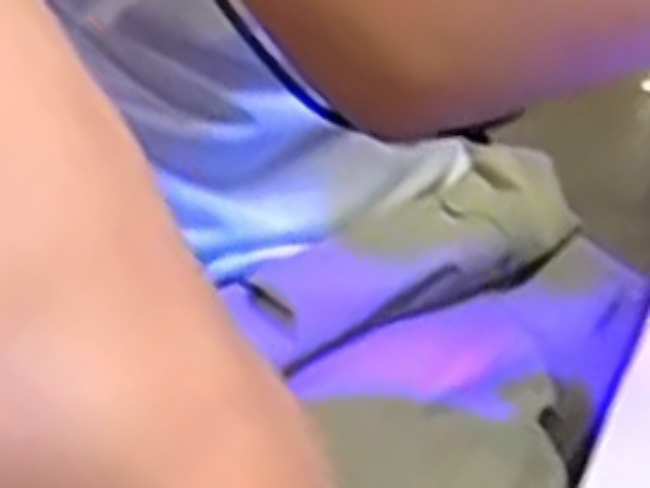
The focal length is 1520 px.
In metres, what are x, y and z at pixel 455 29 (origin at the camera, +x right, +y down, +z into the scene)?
(0.051, -0.083, 0.588)

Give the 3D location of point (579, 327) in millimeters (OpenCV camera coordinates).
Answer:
(155, 51, 923)

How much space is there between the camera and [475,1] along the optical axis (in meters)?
0.586

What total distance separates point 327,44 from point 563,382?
33.8cm

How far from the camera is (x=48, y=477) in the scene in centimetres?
20.4

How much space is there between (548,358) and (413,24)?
33.8 cm

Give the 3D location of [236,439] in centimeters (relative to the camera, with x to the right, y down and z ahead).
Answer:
(-1.2, 2.8, 22.3)

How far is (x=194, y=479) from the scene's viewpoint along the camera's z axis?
0.215 m

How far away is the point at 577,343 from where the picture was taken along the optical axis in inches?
35.88

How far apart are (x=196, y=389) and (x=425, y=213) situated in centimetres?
67.9

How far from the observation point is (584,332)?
3.033 ft

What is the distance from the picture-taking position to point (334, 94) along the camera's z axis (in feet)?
2.033

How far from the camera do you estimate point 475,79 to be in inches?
23.46

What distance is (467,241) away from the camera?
0.885 m

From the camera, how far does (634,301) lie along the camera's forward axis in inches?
38.67

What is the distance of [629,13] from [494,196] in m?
0.399
